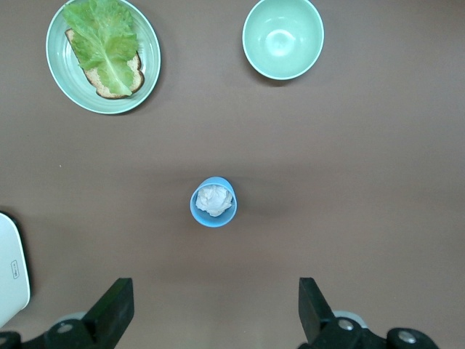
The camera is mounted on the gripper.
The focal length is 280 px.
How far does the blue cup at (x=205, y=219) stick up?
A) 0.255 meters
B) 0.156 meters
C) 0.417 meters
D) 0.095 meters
D) 0.095 meters
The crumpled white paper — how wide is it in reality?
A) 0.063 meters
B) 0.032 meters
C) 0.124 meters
A) 0.063 meters
